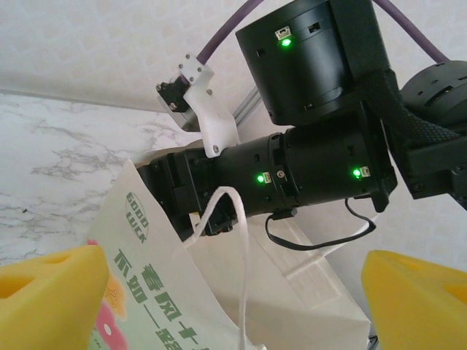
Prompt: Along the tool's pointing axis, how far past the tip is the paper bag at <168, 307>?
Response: I'd say 2.4 inches.

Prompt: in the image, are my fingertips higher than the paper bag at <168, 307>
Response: Yes.

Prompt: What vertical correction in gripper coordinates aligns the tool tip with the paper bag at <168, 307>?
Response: Move the gripper 4.3 inches down.

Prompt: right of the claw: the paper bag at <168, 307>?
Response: no

